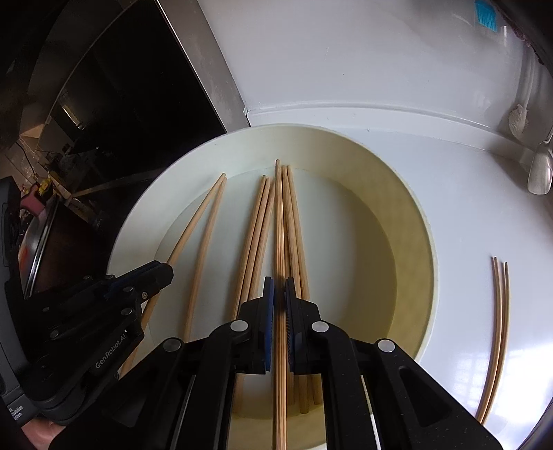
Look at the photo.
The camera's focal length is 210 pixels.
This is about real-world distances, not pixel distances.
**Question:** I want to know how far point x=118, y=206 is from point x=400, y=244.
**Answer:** 20 inches

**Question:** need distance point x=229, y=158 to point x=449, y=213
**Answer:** 11 inches

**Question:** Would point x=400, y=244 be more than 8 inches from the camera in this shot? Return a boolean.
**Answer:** False

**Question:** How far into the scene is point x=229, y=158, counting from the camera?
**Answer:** 9 inches

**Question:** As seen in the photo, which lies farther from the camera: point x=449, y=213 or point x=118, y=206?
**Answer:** Point x=118, y=206

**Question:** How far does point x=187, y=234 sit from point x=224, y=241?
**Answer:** 2 inches

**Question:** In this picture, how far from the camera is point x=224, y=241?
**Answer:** 8 inches

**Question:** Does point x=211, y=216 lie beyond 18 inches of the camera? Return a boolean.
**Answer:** False

